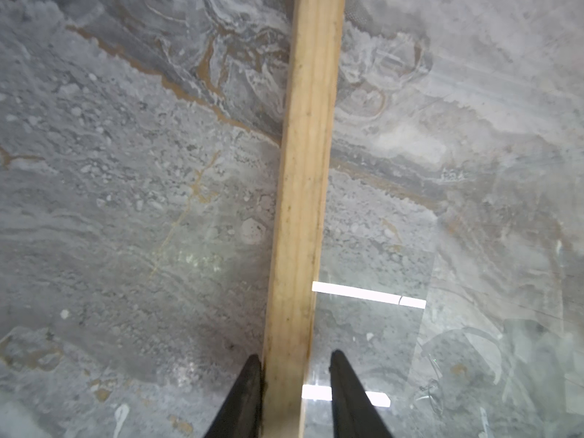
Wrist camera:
From this vantage point, how far off is the point at x=373, y=305? No need to be exact. Write numbers in words.
=> one hundred thirteen millimetres
How far away does the point at x=402, y=77 sit from the point where this was shot? No need to be exact. Write numbers in words.
=> one hundred eleven millimetres
Does the point at x=292, y=57 appear closer to the camera than the point at x=476, y=159 in this picture? (yes/no)
=> yes
Estimate how far the point at x=164, y=64 lies from the point at x=101, y=302 in the physical scene. No need to be exact. Write numbers in words.
=> ninety millimetres
What's the depth of the point at x=101, y=302 in this frame? No need to be exact. Write numbers in words.
=> ninety-six millimetres
From where this photo was taken, how far away is the point at x=193, y=326? No need to be exact. Write numbers in words.
=> one hundred one millimetres
How far do you reckon the point at x=476, y=159 is from the point at x=373, y=305? No need to be exact. Write numbers in words.
=> eighty-three millimetres
distance camera the point at x=164, y=64
No need to be exact. Write numbers in words.
=> ninety-seven millimetres
